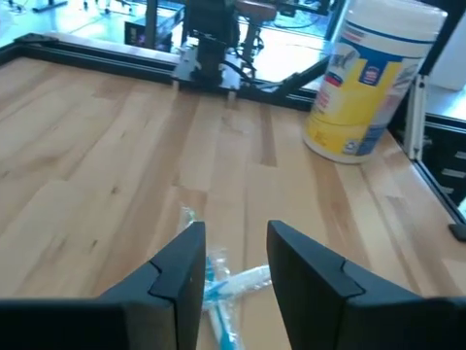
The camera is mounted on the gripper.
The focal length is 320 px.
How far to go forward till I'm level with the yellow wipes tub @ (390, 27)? 296 mm.
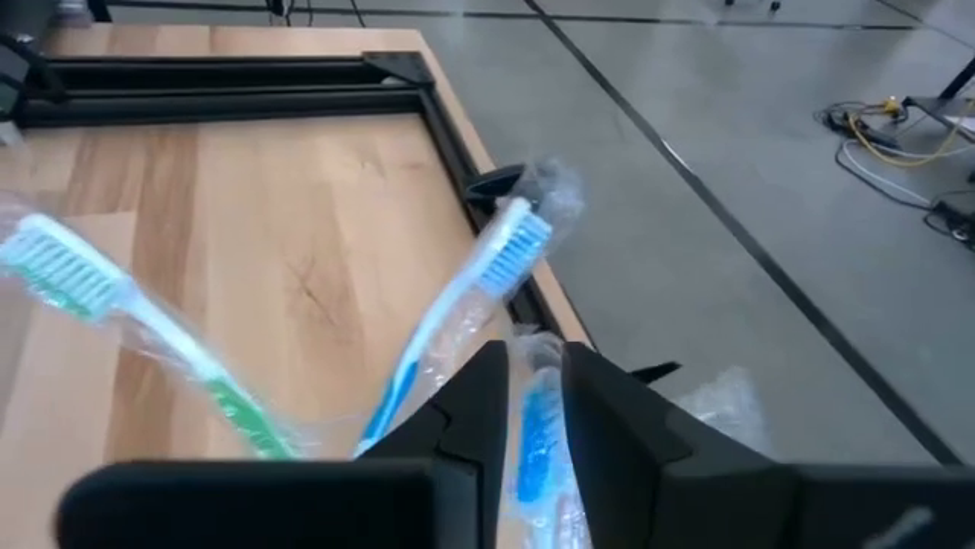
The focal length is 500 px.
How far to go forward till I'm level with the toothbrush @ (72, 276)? 29 mm.
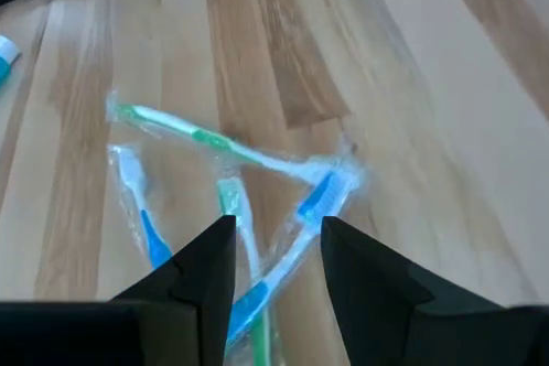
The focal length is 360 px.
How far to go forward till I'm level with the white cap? 269 mm.
